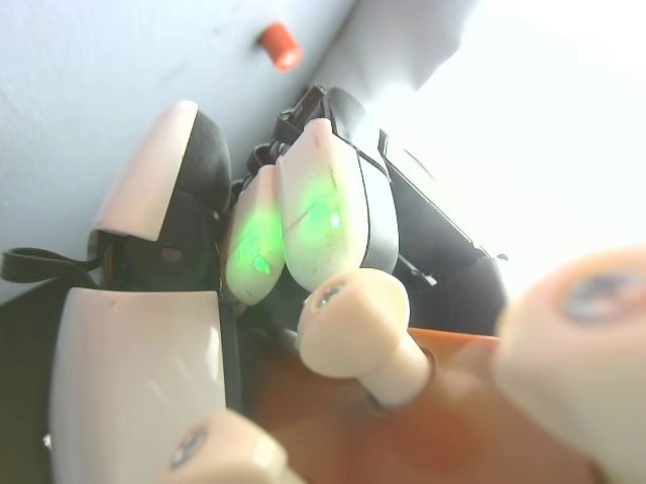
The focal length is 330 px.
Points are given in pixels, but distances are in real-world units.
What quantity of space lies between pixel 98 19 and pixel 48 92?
2.64 inches

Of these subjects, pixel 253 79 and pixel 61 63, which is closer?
pixel 61 63

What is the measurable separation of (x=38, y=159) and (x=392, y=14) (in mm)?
364

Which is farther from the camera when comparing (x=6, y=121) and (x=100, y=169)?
(x=100, y=169)

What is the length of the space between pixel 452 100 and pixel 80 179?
1.353 ft

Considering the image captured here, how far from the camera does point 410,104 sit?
393 mm

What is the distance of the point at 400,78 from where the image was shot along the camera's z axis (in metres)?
0.377

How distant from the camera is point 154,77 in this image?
0.931ft

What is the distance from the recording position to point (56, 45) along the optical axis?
205 mm

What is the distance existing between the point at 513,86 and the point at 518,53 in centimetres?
3.0

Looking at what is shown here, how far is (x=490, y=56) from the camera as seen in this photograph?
0.328m

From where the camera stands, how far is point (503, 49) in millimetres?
320

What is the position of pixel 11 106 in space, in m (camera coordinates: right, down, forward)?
(-0.230, -0.104, 0.220)

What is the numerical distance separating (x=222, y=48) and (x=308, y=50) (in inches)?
5.04

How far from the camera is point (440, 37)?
1.072 ft

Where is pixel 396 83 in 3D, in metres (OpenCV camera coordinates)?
(0.058, -0.201, 0.384)

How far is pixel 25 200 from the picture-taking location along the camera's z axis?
0.315m

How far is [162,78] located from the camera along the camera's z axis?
0.290m

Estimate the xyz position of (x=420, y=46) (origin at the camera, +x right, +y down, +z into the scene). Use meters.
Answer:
(0.078, -0.219, 0.344)

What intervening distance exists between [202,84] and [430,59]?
23.4 cm
